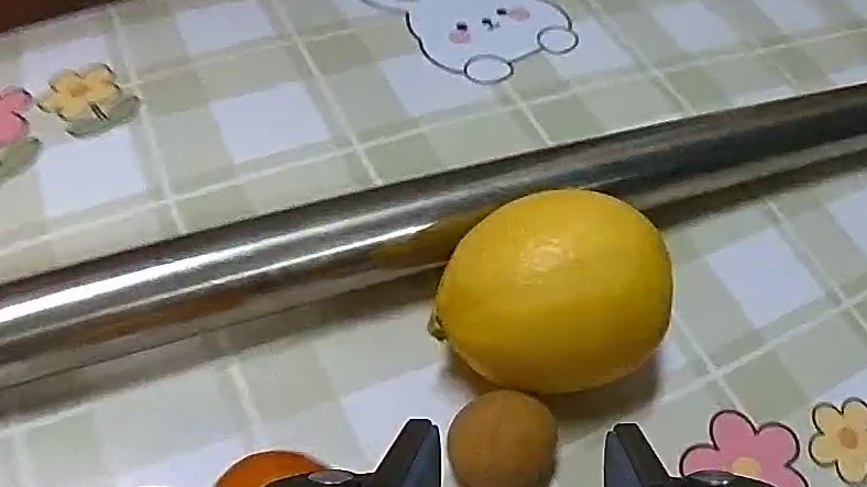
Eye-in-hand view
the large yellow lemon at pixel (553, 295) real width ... 5.8 cm
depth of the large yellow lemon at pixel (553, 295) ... 19.8 cm
